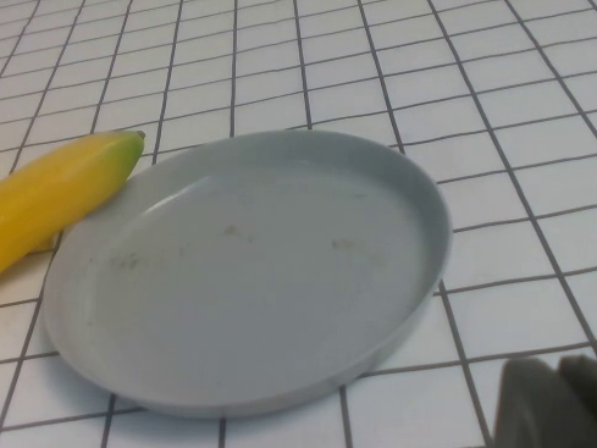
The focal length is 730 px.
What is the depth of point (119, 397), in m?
0.301
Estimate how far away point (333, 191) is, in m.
0.374
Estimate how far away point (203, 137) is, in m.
0.446
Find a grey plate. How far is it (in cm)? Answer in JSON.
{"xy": [253, 269], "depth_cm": 34.1}
